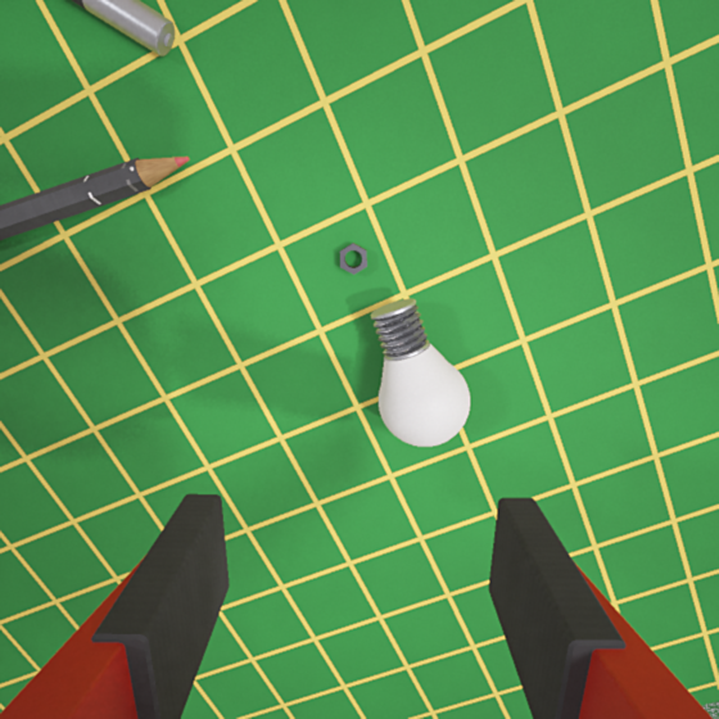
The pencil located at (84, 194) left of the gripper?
yes
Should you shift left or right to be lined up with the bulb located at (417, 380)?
right
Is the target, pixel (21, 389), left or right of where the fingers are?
left
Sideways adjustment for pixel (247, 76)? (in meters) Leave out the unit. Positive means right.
-0.038
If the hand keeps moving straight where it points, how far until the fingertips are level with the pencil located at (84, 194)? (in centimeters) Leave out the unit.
7.3
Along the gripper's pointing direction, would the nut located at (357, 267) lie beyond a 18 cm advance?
no
